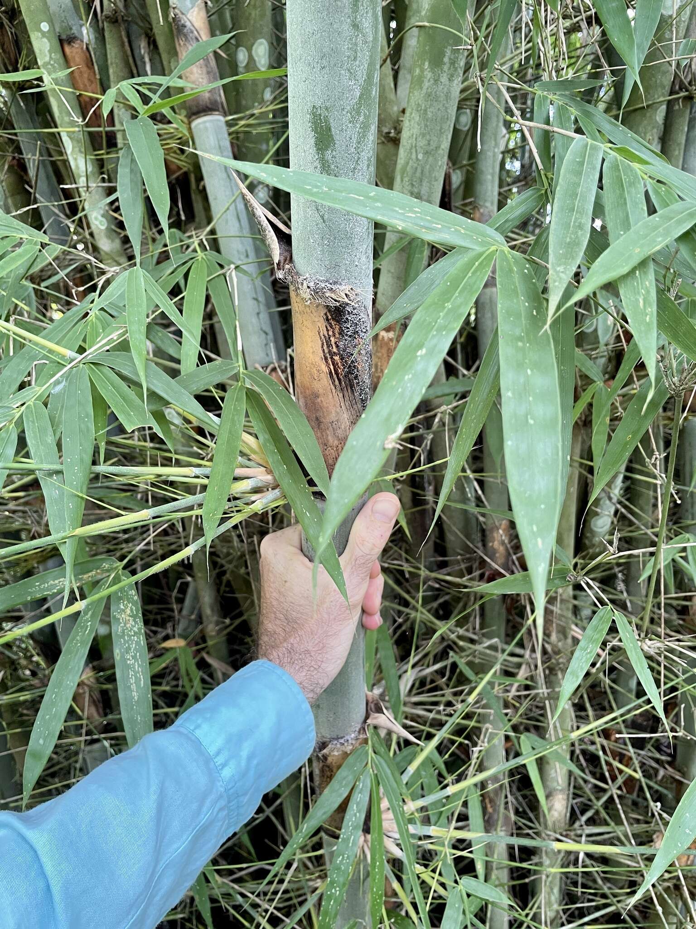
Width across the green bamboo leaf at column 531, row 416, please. 3.5 centimetres
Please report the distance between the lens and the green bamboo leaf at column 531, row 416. 54.7 centimetres
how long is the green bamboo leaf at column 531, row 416 23.0 centimetres
